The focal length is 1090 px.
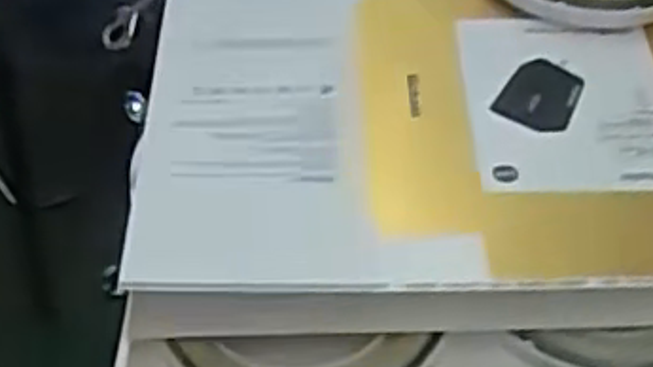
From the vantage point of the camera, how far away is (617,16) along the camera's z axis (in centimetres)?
55.8

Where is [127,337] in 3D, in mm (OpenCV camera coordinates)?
(-83, 65, 464)

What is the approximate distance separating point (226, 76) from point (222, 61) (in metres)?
0.016

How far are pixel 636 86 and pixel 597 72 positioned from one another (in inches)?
0.97

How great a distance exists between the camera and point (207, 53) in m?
0.559

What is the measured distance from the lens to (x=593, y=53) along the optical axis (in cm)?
55.4

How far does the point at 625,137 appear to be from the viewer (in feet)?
1.643

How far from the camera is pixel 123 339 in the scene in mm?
465

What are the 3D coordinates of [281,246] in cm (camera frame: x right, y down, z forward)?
(-1.9, 2.7, 46.5)

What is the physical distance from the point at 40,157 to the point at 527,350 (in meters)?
1.074

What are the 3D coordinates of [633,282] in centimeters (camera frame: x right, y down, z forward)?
(12.4, 4.0, 43.4)

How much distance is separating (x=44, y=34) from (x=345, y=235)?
79.0 cm

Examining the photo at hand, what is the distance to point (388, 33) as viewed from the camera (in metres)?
0.588

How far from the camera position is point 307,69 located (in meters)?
0.531

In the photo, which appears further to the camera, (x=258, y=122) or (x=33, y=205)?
(x=33, y=205)

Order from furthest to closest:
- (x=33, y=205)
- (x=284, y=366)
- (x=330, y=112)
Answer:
(x=33, y=205) → (x=330, y=112) → (x=284, y=366)

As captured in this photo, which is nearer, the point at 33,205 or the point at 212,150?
the point at 212,150

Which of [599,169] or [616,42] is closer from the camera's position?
[599,169]

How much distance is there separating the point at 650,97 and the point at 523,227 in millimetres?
91

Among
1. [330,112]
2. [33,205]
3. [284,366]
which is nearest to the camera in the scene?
[284,366]

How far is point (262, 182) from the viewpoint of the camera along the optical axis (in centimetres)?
48.4

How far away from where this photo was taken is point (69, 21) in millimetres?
1137

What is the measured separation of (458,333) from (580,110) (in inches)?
5.12
